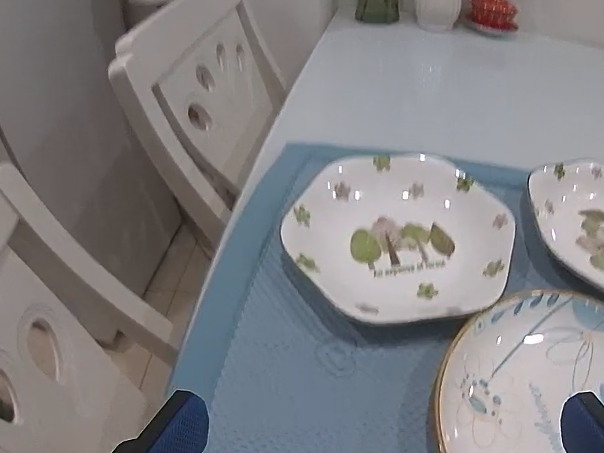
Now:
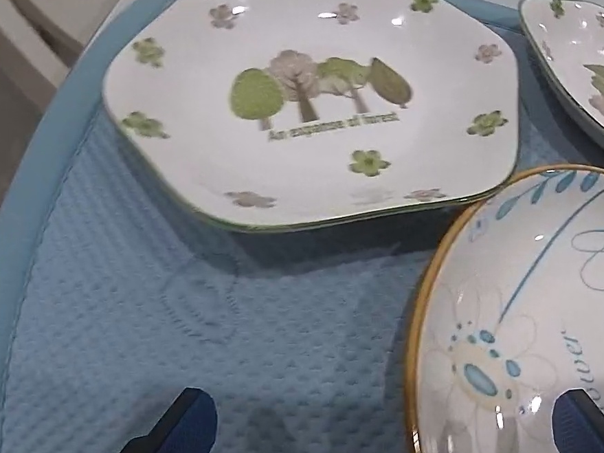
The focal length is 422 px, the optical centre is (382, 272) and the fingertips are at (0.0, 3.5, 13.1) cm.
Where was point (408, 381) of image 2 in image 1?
[434, 400]
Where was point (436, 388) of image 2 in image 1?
[451, 405]
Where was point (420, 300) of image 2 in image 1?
[444, 362]
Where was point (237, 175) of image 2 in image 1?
[358, 295]
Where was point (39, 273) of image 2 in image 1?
[238, 336]
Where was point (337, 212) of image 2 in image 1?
[409, 318]
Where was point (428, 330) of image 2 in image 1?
[448, 376]
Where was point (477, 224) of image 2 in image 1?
[479, 325]
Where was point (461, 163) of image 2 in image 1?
[476, 292]
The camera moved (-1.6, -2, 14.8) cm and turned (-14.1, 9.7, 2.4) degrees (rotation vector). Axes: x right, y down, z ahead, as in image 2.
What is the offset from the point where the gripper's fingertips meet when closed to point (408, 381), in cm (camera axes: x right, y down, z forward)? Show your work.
Same point in image 1: (434, 400)
Lens distortion: too large to triangulate
Depth ~ 11.8 cm
Right of the camera = (x - centre x) * depth / focal length = (408 - 382) * 11.8 / 422 = 0.7 cm
Down from the camera = (y - centre y) * depth / focal length = (381 - 272) * 11.8 / 422 = 3.0 cm
From the fingertips = (right, down, depth) - fingertips = (0.7, 3.0, 11.8) - (0.0, 3.5, 13.1) = (0.7, -0.5, -1.3) cm
Between the fingers? yes
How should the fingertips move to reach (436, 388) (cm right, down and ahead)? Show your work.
Same point in image 1: (451, 405)
Lens distortion: too large to triangulate
Depth ~ 13.3 cm
Right of the camera ~ 1.8 cm
Down from the camera ~ 3.8 cm
From the fingertips = (right, down, depth) - fingertips = (1.8, 3.8, 13.3) - (0.0, 3.5, 13.1) = (1.8, 0.3, 0.2) cm
Between the fingers? yes
